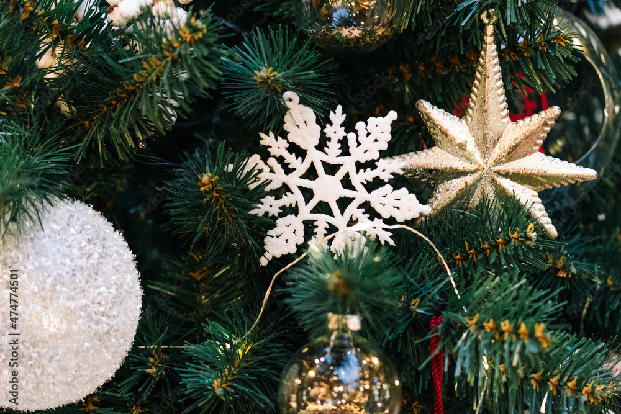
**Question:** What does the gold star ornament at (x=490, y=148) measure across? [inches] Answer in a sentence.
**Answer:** A grasp on the gold star ornament at (x=490, y=148) requires a jaw opening of about 4.2 inches.

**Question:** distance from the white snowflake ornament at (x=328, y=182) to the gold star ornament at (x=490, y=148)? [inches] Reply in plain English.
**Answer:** Straight-line distance, the white snowflake ornament at (x=328, y=182) to the gold star ornament at (x=490, y=148): 3.7 inches.

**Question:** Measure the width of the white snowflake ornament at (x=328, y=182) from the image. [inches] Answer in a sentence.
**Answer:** Side to side, the width of the white snowflake ornament at (x=328, y=182) is about 3.6 inches.

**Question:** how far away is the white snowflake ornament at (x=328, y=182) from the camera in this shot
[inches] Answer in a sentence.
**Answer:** The z-distance from the camera to the white snowflake ornament at (x=328, y=182) is 15.0 inches.

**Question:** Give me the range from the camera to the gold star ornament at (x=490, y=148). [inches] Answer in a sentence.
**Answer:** The gold star ornament at (x=490, y=148) lies at roughly 15.1 inches from the camera.

